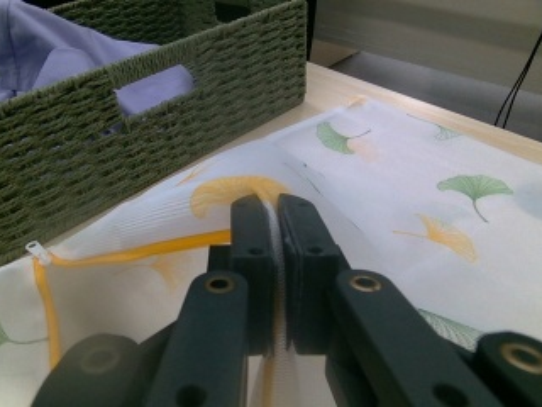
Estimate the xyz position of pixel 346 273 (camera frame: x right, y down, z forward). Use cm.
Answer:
(1.5, 1.4, 7.5)

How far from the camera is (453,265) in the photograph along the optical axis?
0.273m

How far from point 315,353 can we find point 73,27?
1.296 ft

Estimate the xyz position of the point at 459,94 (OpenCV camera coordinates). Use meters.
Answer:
(0.624, -0.364, 1.282)

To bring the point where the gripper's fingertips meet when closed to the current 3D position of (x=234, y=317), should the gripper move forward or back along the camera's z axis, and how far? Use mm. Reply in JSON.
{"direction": "back", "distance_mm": 52}

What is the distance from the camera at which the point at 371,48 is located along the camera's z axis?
1441 mm

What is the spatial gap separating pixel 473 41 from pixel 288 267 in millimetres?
1408

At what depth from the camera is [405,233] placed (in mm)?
296

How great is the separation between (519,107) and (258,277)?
1.430 meters

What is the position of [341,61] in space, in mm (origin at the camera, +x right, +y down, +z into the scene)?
(267, -545, 1446)

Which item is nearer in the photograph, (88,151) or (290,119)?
(88,151)

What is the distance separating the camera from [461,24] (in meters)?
1.226

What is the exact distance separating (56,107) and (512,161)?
389mm

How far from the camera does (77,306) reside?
214mm

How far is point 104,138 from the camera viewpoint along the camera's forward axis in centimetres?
29.4

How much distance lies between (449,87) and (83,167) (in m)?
1.314

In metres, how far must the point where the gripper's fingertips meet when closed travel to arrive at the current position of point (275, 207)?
0.007

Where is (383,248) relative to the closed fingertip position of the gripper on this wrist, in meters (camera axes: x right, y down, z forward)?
(0.085, 0.027, 0.172)

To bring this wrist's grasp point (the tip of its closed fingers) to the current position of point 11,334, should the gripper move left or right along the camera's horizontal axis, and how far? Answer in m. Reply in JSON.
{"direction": "left", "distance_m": 0.159}

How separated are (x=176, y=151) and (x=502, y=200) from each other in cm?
28.5

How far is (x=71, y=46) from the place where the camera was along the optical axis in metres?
0.342

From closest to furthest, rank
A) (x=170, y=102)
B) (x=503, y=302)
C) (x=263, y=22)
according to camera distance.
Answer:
(x=503, y=302) < (x=170, y=102) < (x=263, y=22)

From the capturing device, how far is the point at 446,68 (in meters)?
1.316

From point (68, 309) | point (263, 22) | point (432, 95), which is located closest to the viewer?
point (68, 309)

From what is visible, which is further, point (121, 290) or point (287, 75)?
point (287, 75)

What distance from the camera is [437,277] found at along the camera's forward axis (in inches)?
10.47

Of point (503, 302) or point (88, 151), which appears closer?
point (503, 302)
